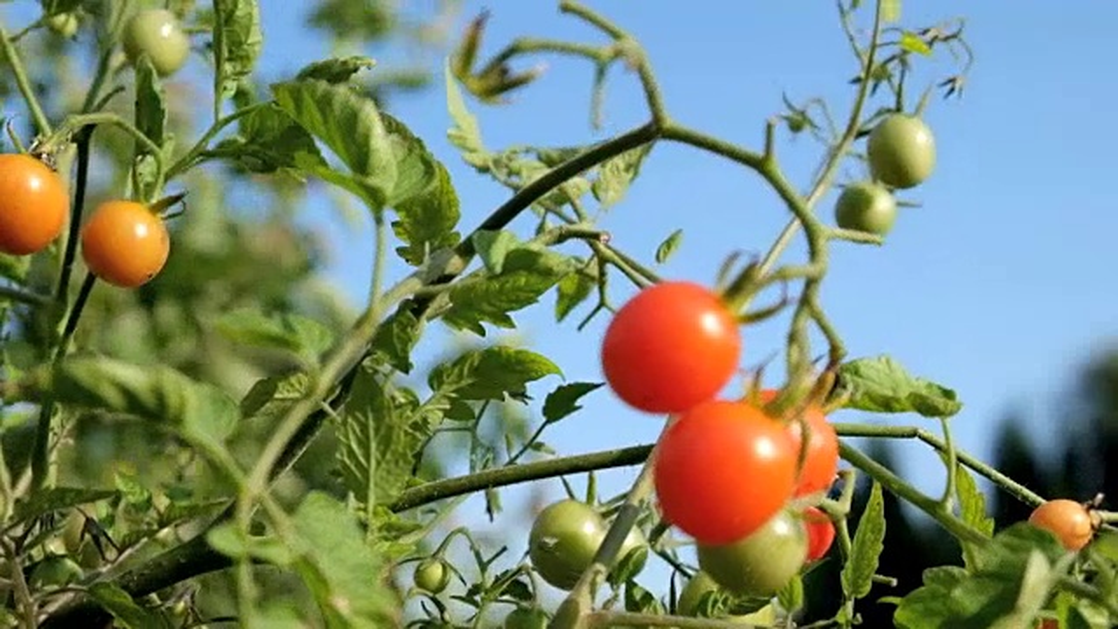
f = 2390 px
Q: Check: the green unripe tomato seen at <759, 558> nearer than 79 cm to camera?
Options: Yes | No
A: Yes
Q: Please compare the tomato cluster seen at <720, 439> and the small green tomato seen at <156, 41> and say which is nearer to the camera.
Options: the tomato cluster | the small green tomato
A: the tomato cluster
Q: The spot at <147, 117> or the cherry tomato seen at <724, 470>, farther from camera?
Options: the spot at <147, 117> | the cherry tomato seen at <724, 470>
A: the spot at <147, 117>
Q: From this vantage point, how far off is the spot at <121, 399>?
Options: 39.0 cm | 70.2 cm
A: 39.0 cm
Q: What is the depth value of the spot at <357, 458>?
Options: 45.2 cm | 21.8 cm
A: 45.2 cm
